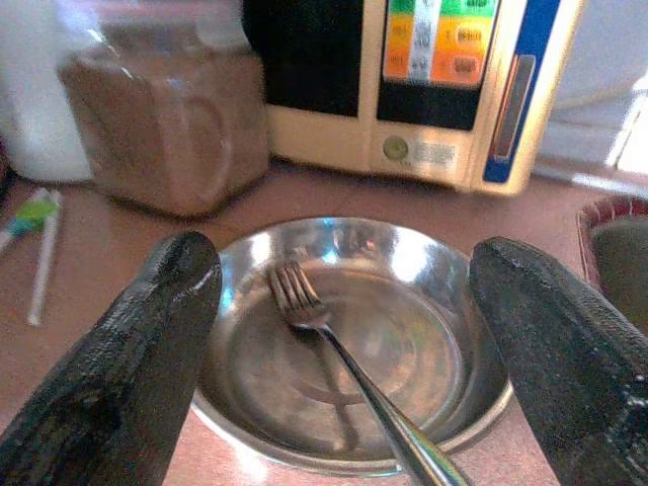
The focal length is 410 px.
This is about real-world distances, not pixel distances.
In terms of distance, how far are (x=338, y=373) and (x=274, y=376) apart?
1.23 inches

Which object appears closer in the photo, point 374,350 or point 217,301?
point 217,301

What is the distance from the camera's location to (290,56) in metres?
0.313

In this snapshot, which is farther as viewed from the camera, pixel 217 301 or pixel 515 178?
pixel 515 178

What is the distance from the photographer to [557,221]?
1.089 feet

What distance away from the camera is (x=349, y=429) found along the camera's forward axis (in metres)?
0.177

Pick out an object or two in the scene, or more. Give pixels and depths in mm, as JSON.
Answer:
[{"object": "shallow steel bowl", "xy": [405, 339], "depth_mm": 217}]

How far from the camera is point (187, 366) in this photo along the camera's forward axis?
7.8 cm

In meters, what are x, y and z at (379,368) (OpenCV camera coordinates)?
(0.027, 0.062, 0.205)

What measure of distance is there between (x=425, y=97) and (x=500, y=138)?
6.1 centimetres

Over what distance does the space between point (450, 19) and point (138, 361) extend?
282mm

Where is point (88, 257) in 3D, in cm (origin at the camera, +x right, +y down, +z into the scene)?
(-15.9, 0.9, 27.3)

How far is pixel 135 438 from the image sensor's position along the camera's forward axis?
0.061m

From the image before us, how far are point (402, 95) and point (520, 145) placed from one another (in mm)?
92

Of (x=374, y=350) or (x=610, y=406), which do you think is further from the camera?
(x=374, y=350)

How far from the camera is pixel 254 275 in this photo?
9.14 inches

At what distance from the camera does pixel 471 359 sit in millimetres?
196

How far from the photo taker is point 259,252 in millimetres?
235
